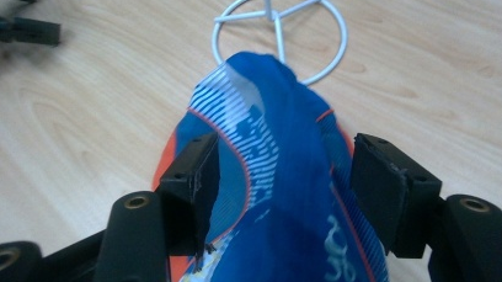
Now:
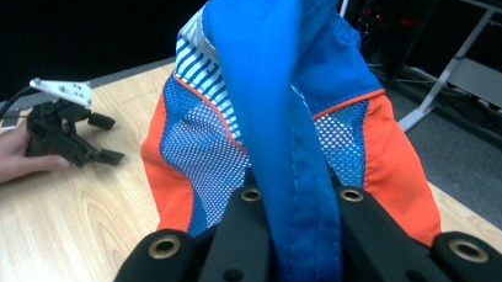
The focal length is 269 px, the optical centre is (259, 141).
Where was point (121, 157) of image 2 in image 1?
[56, 28]
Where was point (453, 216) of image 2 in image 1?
out of view
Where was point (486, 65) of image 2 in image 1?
out of view
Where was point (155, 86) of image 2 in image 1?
out of view
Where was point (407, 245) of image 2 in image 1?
on the gripper
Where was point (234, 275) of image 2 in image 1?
on the gripper
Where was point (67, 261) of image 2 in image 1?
[24, 179]
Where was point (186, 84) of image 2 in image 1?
moved
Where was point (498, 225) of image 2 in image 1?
out of view
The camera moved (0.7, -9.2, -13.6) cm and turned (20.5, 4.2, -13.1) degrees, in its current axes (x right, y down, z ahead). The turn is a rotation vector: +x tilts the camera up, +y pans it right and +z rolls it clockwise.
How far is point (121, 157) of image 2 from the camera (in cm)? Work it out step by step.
Match in image 1: (56, 28)
Lens distortion: small
With the camera's turn undone = (56, 28) rotated by (-20.5, -4.2, 13.1) degrees = (67, 85)
Disparity in y = 85 - 157 = -72 px
Pixels from centre = 85 - 141 = -56 px
Depth = (focal length × move down - pixels from centre × move ahead) / disparity = (269 × (-9.2) - (-56) × (-13.6)) / (-72) = (-2474.8 - 761.6) / (-72) = -3236.4 / (-72) = 45.0 cm
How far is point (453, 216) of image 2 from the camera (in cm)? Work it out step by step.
Match in image 1: out of view, so can't triangulate
Estimated depth ≈ 44.6 cm
